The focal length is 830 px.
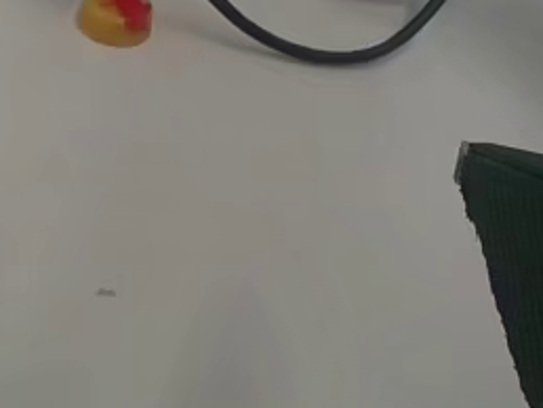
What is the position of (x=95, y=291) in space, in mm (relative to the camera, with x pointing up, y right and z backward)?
(-26, -52, -246)

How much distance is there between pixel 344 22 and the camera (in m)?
0.389

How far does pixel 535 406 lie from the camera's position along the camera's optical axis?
0.095 m

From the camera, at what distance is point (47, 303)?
23.8 cm

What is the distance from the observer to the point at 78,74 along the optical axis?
31.6cm

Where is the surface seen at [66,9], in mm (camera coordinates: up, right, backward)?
(83, -87, -341)

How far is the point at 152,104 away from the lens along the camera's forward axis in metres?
0.315

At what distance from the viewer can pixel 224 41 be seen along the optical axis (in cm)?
35.6

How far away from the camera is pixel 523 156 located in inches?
3.96

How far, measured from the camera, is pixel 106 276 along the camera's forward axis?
0.823ft

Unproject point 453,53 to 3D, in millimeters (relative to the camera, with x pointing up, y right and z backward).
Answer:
(70, 82, -395)

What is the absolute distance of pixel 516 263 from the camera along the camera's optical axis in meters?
0.098
